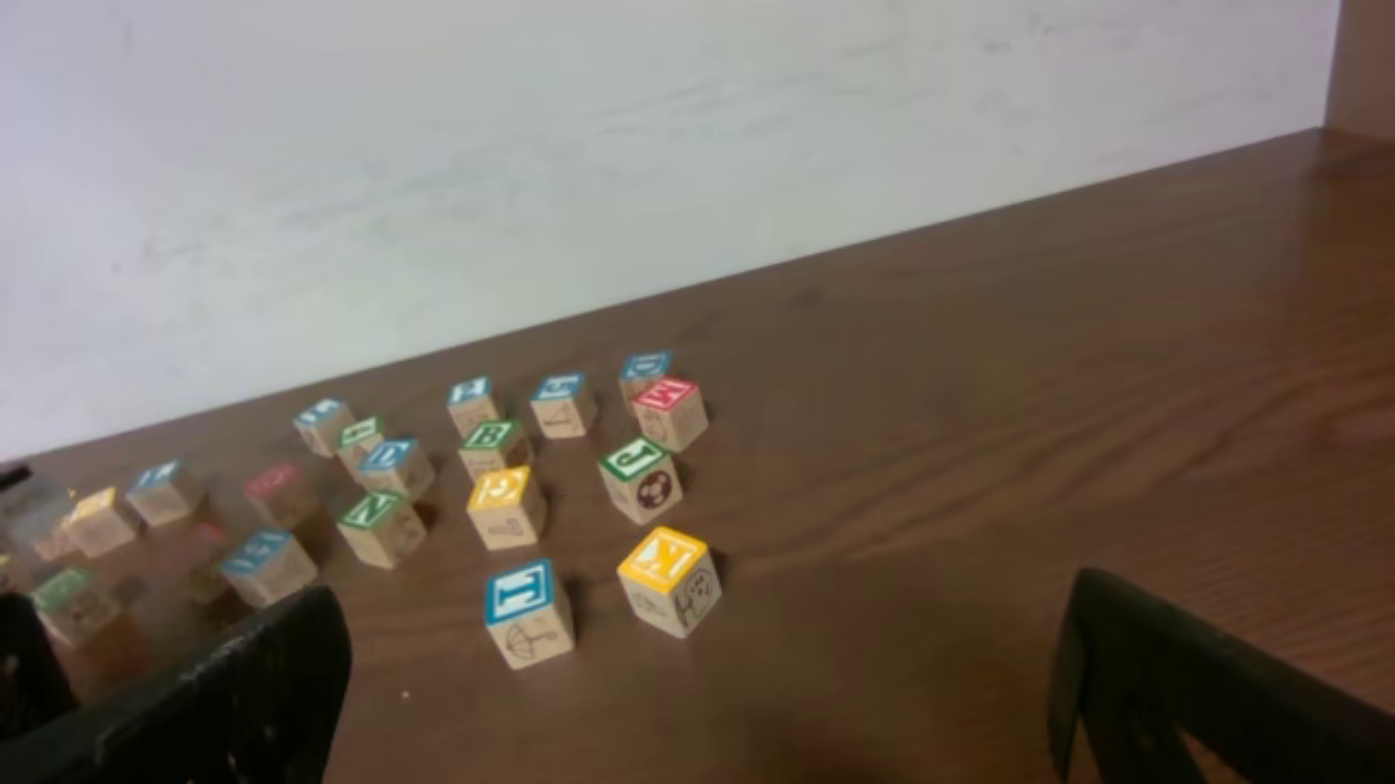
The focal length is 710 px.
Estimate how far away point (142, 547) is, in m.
0.471
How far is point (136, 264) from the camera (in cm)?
58.0
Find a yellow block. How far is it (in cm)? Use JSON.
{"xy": [670, 576], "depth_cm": 29.2}
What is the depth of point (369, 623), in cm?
35.7
